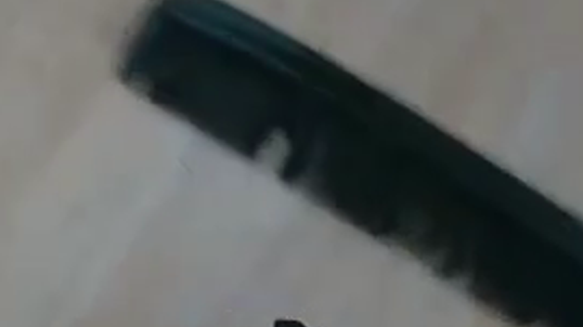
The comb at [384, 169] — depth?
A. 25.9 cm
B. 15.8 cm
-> B
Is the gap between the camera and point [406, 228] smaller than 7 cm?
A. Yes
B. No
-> B
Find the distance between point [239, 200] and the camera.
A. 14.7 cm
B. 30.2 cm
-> A
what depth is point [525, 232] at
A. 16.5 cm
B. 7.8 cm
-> A
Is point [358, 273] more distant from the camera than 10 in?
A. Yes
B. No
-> B
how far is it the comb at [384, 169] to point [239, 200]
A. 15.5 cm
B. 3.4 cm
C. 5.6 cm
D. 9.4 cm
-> B
